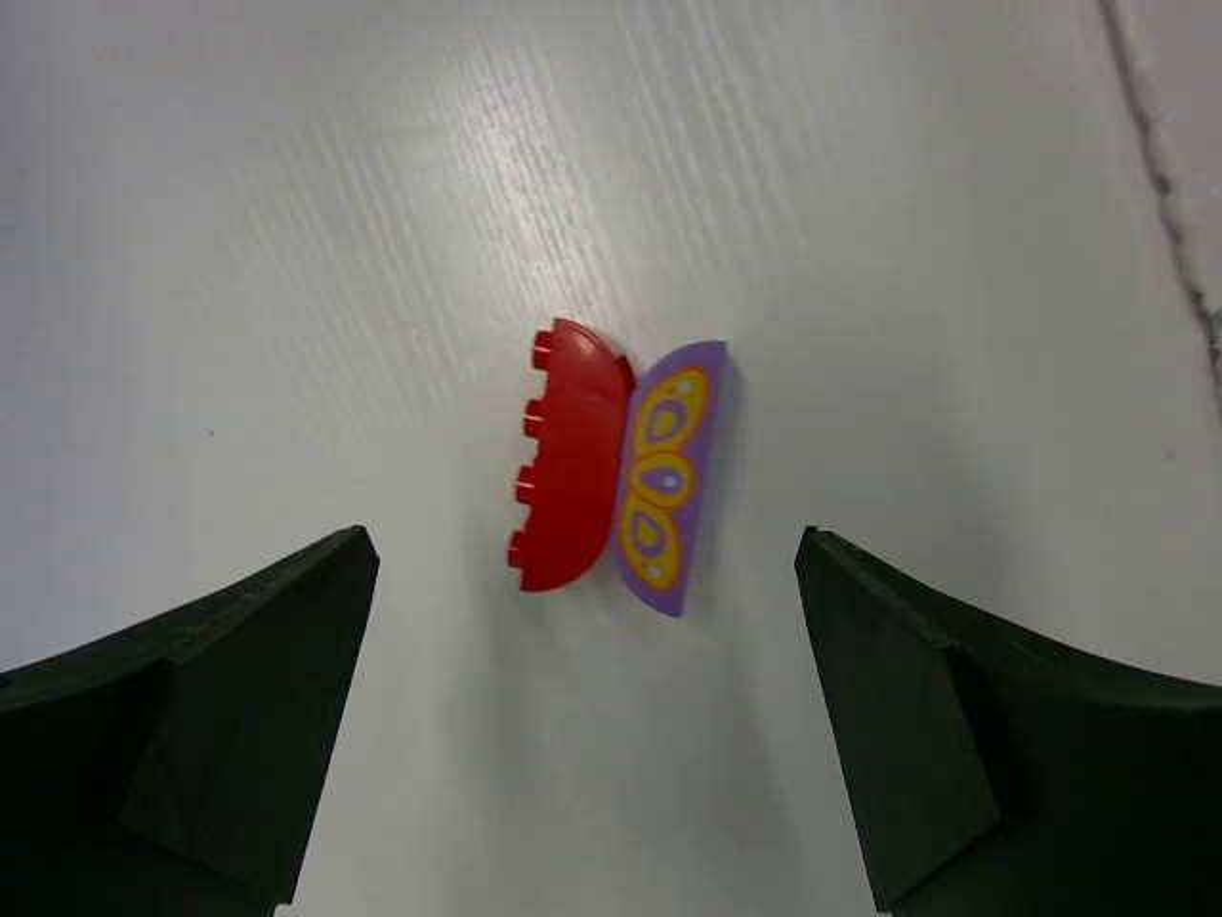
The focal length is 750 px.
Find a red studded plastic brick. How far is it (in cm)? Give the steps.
Position in the image: (579, 419)
Edge pixels: (553, 587), (588, 329)
Span in the image = sqrt((588 - 553)^2 + (587 - 329)^2) = 260 px
Actual span: about 6.0 cm
Distance from the camera = focal length * actual span / span in the image = 750 * 6.0 / 260 = 17.3 cm
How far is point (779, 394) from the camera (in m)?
0.19
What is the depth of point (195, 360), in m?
0.20
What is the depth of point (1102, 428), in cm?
18.6
